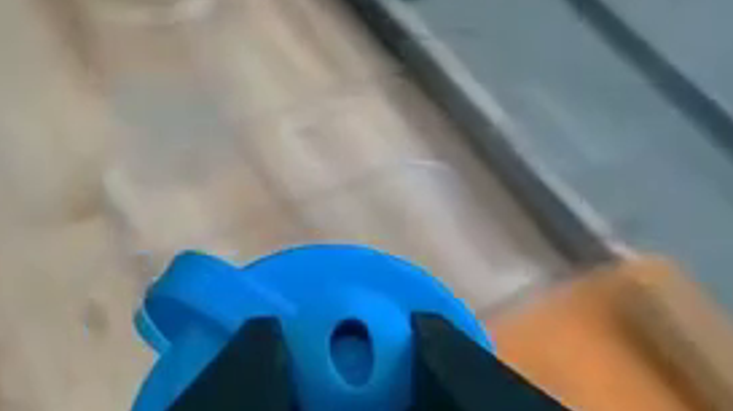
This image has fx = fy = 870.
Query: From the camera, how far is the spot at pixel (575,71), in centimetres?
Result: 200.2
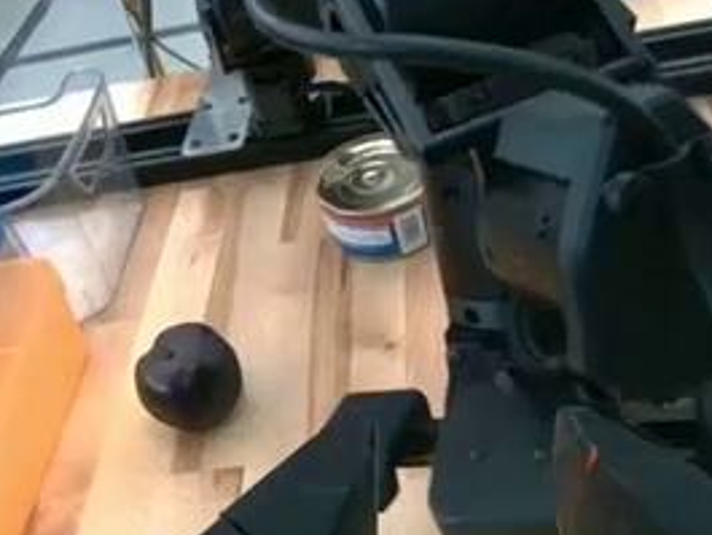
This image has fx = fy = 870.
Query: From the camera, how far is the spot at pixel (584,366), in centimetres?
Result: 21.2
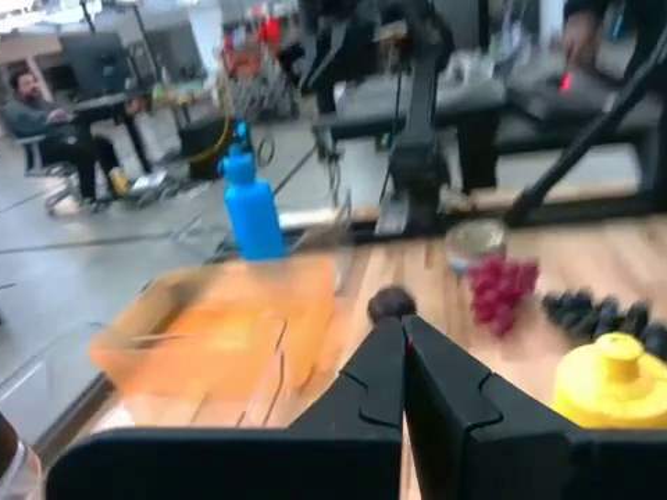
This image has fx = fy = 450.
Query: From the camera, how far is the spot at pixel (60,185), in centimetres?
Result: 548.8
